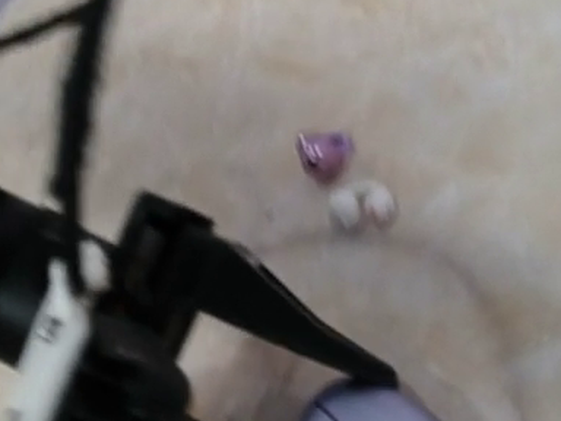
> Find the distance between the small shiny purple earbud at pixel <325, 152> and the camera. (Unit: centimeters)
~34.0cm
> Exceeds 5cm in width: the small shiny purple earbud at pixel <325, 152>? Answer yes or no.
no
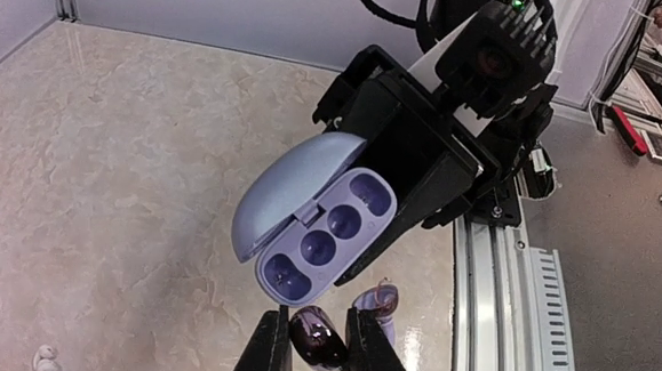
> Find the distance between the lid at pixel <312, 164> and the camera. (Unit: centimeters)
~13.4cm
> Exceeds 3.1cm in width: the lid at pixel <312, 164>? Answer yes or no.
no
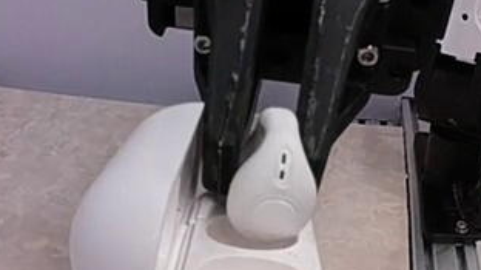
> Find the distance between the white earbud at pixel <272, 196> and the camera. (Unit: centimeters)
~9.0cm
